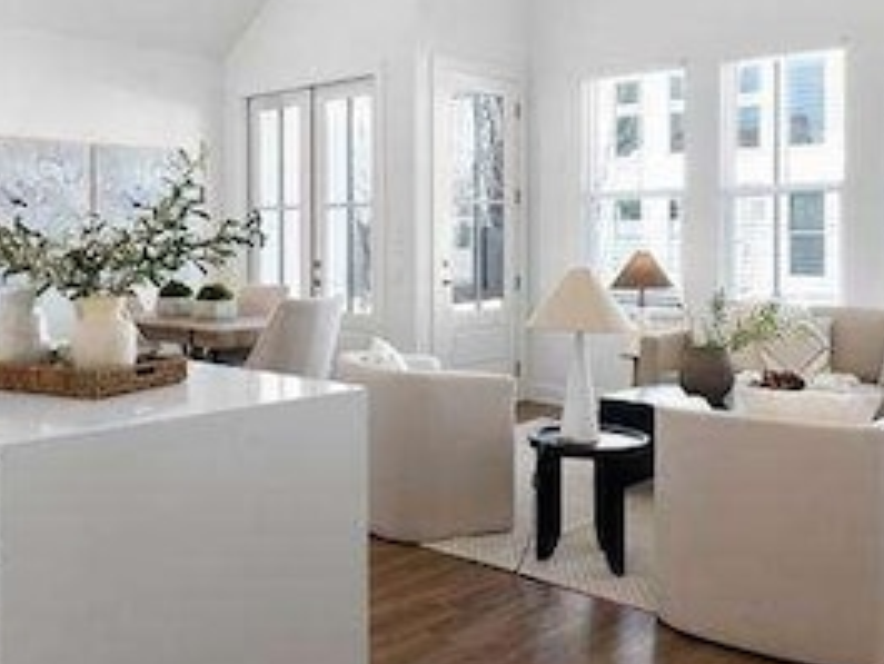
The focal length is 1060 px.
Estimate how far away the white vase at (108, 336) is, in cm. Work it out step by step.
Edges: (104, 293), (104, 369)
Real size ≈ 18.4 cm
Size in pixels = 369 - 293 = 76 px
Depth = focal length * real size / size in pixels = 1060 * 18.4 / 76 = 256.6 cm
